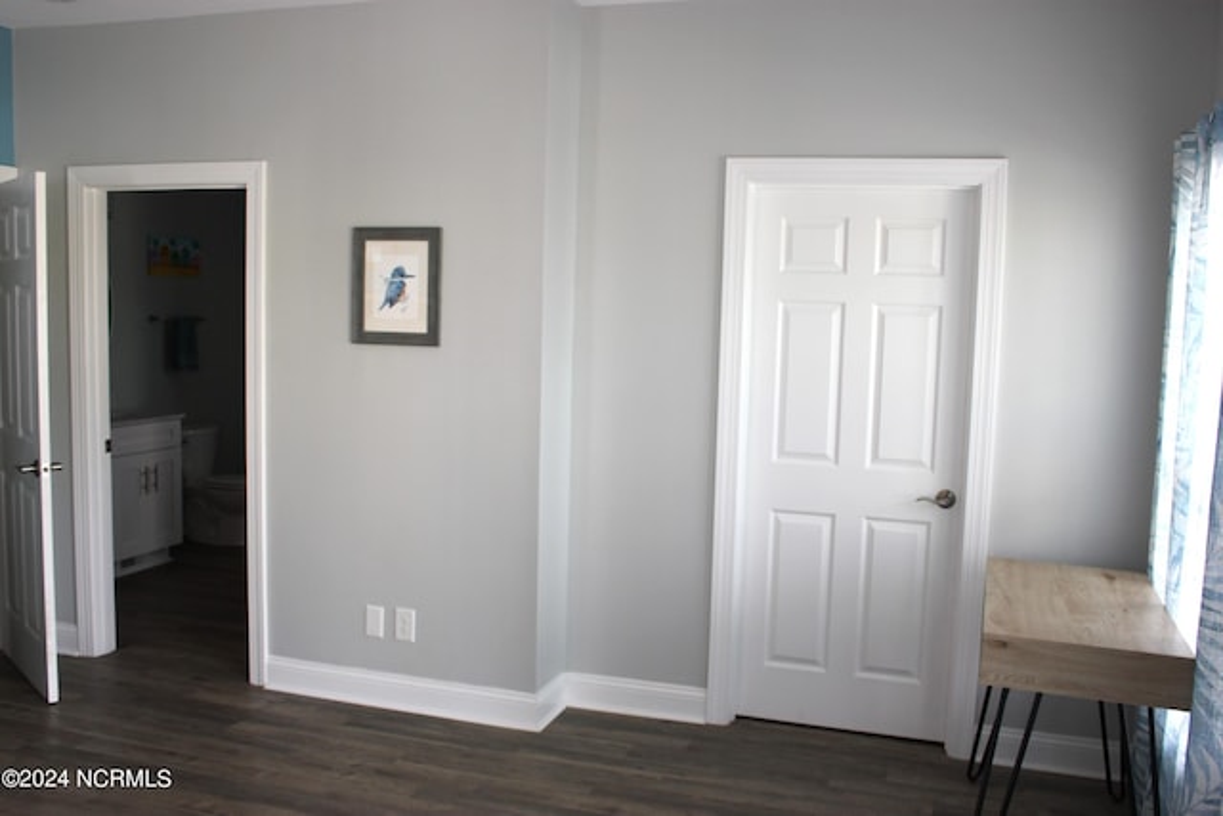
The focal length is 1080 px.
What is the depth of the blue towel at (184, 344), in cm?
680.1
